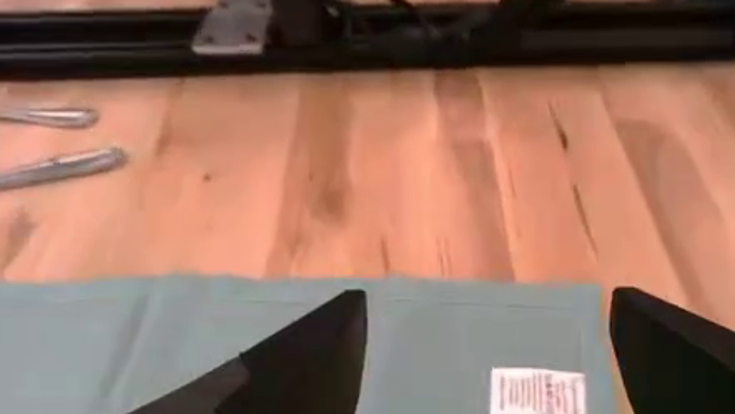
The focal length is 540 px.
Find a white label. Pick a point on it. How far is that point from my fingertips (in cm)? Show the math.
Where the fingertips would meet: at (493, 317), depth ≈ 11.0 cm
White label: at (536, 394), depth ≈ 24.3 cm
Forward = object depth − fingertip depth = 24.3 − 11.0 = 13.3 cm
Right of the fingertips ≈ 3.2 cm
Down from the fingertips ≈ 5.8 cm
Distance = √(forward² + right² + down²) = √(13.3² + 3.2² + 5.8²) = 14.9 cm
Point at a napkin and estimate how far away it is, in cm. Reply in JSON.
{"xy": [456, 354], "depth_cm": 25.7}
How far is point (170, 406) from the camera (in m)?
0.06
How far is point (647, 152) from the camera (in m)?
0.36
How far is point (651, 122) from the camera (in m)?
0.38
